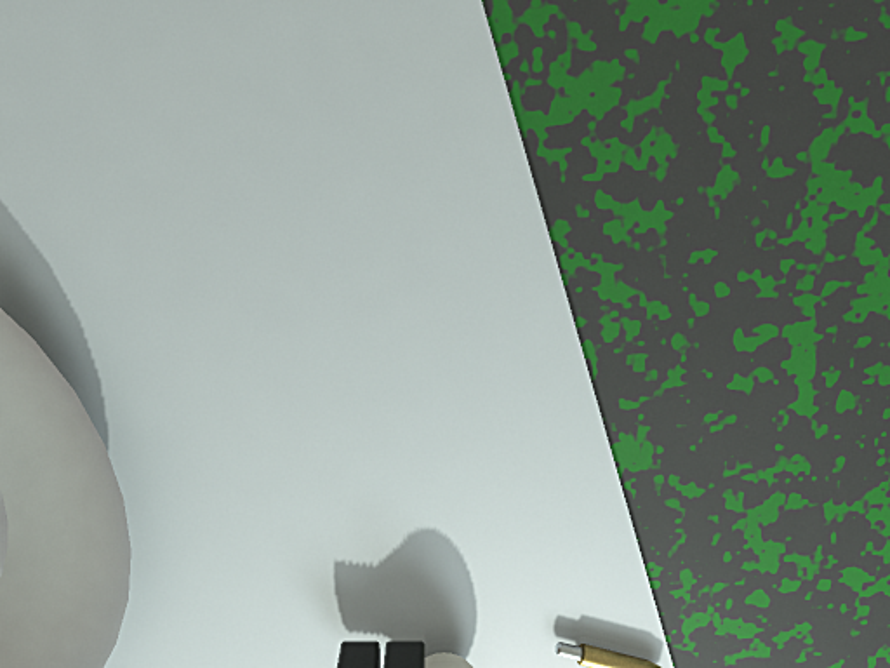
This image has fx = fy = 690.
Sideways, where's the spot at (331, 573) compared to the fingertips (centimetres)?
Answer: left by 3.3 centimetres
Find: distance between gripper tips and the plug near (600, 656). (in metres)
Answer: 0.185 metres
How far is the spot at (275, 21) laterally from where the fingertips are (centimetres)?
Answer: left by 4.1 centimetres
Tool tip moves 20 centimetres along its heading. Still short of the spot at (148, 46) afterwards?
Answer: no
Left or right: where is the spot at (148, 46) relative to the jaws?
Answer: left
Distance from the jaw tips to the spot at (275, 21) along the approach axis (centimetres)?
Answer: 13.0 centimetres
